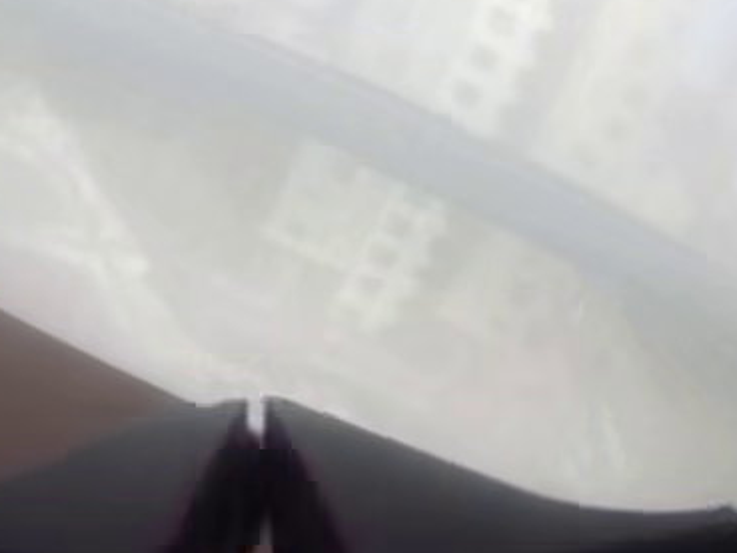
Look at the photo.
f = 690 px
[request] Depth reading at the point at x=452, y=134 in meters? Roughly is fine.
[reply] 0.61
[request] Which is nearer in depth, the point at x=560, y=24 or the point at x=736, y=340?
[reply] point at x=560, y=24
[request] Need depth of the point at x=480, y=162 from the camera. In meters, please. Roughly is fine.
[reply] 0.61
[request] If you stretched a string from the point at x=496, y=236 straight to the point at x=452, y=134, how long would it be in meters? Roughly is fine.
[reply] 0.11
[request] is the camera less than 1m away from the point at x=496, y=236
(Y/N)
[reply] Y
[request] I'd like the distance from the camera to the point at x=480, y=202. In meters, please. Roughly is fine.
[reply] 0.63
